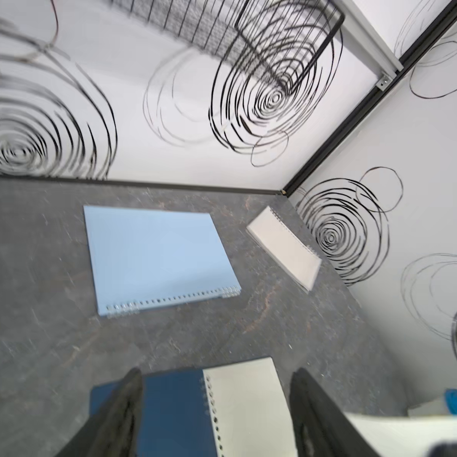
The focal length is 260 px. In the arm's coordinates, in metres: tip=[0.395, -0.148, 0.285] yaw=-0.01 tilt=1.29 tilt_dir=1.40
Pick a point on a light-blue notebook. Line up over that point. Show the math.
Light-blue notebook: at (156, 253)
Spot straight below the gripper: (87, 455)
Gap right in the image ≈ 0.026 m
Gap up in the image ≈ 0.264 m
Image right, in the arm's axes = (cos(yaw), sin(yaw)) = (cos(-0.01), sin(-0.01)) = (1.000, -0.010)
Image up, in the arm's axes = (-sin(yaw), cos(yaw)) = (0.010, 1.000)
Move = gap right × image right + gap up × image up = 0.026 × (1.000, -0.010) + 0.264 × (0.010, 1.000) = (0.029, 0.264) m
Target = tip + move = (0.395, -0.148) + (0.029, 0.264) = (0.424, 0.116) m
Distance to move = √(0.029² + 0.264²) = 0.266 m
Already lined up (within 0.02 m)? 0.266 ≥ 0.02, so no
